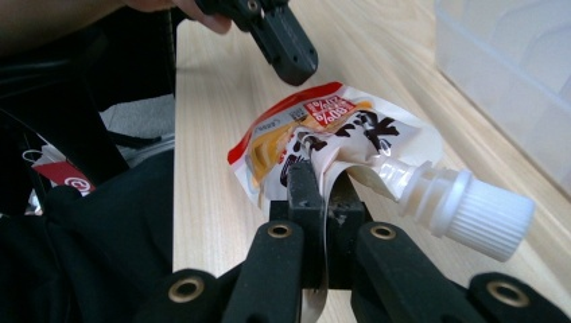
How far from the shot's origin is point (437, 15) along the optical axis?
0.642 ft

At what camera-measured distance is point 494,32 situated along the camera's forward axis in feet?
0.517

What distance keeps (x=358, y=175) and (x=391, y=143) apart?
0.057 ft

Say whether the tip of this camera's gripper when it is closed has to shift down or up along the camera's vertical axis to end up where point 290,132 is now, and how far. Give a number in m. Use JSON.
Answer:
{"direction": "up", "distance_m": 0.022}

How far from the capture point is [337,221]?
0.252 ft

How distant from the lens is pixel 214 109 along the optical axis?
274 mm

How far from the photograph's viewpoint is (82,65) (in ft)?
1.021

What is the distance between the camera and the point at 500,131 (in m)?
0.181

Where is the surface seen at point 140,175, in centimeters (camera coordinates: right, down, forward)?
(-15.5, 1.4, 31.3)

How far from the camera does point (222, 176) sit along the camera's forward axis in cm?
22.2

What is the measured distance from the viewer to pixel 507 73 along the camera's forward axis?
0.149 metres

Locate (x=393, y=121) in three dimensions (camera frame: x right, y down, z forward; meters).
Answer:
(0.043, -0.016, 0.113)

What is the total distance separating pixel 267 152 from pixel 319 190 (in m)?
0.061

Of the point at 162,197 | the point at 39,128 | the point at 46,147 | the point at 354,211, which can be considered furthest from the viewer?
the point at 46,147

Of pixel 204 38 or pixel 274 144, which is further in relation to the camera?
pixel 204 38

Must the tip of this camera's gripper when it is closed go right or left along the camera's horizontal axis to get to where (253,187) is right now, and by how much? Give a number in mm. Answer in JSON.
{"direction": "left", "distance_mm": 25}

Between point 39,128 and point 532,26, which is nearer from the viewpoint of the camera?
point 532,26

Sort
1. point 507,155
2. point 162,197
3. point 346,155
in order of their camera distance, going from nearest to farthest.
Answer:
point 346,155
point 507,155
point 162,197

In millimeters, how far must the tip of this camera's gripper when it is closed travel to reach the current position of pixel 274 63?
85

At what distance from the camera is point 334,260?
7.8cm

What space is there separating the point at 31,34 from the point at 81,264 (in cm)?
23.5

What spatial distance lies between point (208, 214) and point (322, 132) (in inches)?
4.78

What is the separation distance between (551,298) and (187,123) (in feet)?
0.886

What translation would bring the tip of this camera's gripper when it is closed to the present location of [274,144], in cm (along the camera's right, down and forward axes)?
(-1.4, -1.7, 3.1)

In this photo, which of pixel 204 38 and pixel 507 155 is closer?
pixel 507 155

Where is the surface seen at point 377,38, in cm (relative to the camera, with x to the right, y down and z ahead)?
(8.9, -11.8, 27.6)

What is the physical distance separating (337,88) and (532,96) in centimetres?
9.3
